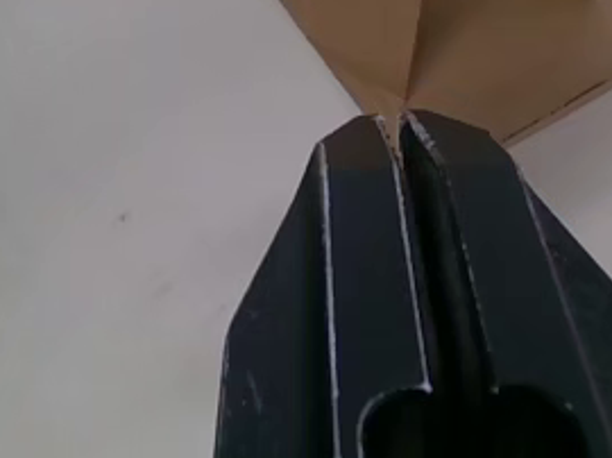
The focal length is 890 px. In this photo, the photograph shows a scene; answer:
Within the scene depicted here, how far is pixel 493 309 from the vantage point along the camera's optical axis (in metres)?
0.07

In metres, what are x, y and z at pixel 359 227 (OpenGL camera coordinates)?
(0.004, 0.000, -0.072)

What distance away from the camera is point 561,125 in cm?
25.3

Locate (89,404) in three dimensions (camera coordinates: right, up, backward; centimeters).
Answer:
(-5.3, -4.3, -22.8)

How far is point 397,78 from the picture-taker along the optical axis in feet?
0.80

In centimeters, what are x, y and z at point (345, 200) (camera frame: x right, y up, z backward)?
(0.3, 0.2, -7.5)

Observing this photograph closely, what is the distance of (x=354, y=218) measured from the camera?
7.3cm

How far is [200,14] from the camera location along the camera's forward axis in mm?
278

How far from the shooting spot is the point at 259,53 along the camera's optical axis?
0.887 feet

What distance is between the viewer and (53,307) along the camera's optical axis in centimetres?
23.9

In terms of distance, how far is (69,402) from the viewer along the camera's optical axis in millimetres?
228

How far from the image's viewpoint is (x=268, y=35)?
0.897ft
